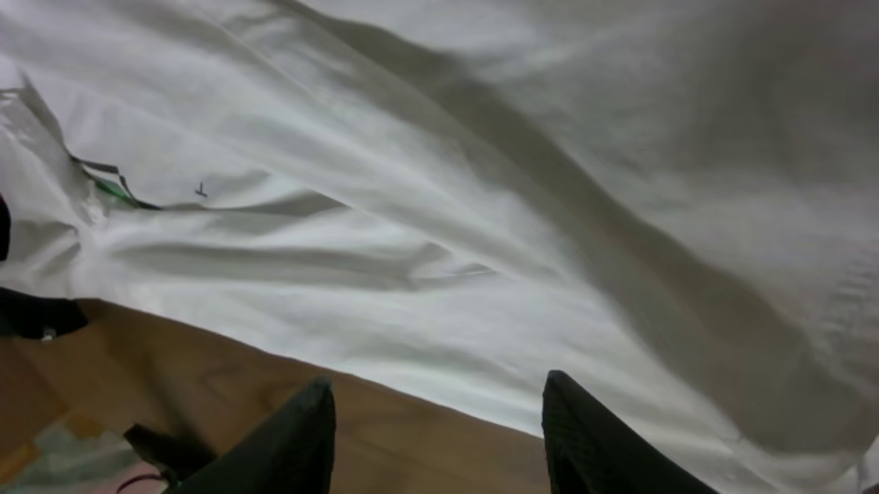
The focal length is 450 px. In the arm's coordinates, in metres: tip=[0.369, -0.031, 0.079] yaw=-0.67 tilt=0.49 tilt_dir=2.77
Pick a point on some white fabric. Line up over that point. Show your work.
White fabric: at (532, 185)
Going straight down, the gripper lands at: (549, 220)
Error right in the image ~ -0.007 m
Error up in the image ~ 0.012 m
Image right, in the arm's axes = (cos(yaw), sin(yaw)) = (cos(-0.67), sin(-0.67)) = (0.784, -0.621)
Image up, in the arm's axes = (-sin(yaw), cos(yaw)) = (0.621, 0.784)
Move = error right * image right + error up * image up = -0.007 * (0.784, -0.621) + 0.012 * (0.621, 0.784) = (0.002, 0.014) m
Goal = tip + move = (0.369, -0.031) + (0.002, 0.014) = (0.371, -0.017) m
Distance to move = sqrt(0.002**2 + 0.014**2) = 0.014 m
Lined up already (within 0.02 m)? 0.014 < 0.02, so yes
